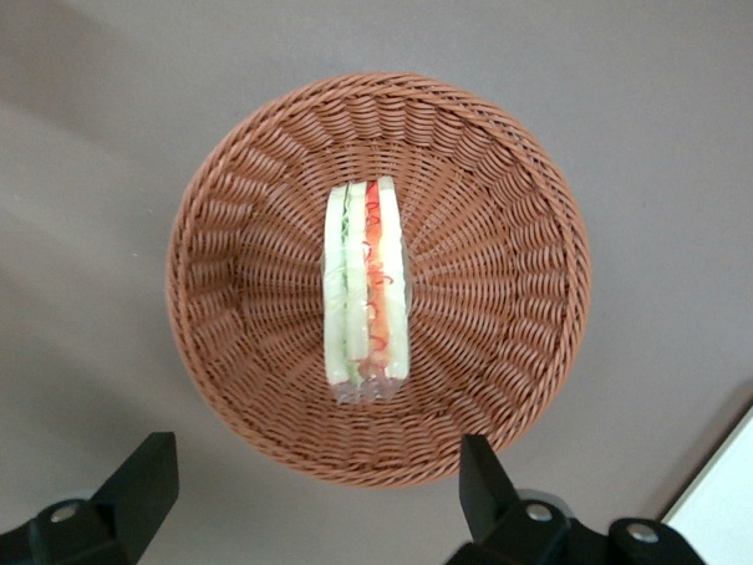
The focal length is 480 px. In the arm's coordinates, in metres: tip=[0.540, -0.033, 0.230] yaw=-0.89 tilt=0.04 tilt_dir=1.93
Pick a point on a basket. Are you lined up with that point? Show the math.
Basket: at (492, 220)
Spot straight below the gripper: (342, 349)
Error right in the image ≈ 0.106 m
Error up in the image ≈ 0.069 m
Image right, in the arm's axes = (cos(yaw), sin(yaw)) = (cos(-0.89), sin(-0.89)) = (0.629, -0.777)
Image up, in the arm's axes = (-sin(yaw), cos(yaw)) = (0.777, 0.629)
Move = error right * image right + error up * image up = 0.106 * (0.629, -0.777) + 0.069 * (0.777, 0.629) = (0.120, -0.039) m
New position = tip + move = (0.540, -0.033) + (0.120, -0.039) = (0.660, -0.072) m
Length of the move = sqrt(0.120^2 + (-0.039)^2) = 0.126 m
Lined up (within 0.02 m)? 0.126 >= 0.02, so no
